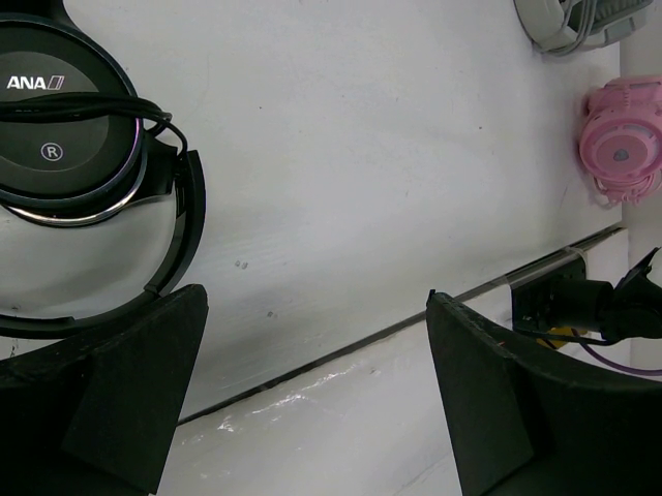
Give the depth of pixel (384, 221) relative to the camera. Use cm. 34.1 centimeters
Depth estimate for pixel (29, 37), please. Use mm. 142 millimeters
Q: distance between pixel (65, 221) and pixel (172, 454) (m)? 0.148 meters
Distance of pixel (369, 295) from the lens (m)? 0.335 meters
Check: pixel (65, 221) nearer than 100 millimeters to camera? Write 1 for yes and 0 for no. 0
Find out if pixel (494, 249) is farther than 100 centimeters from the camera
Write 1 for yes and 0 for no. 0
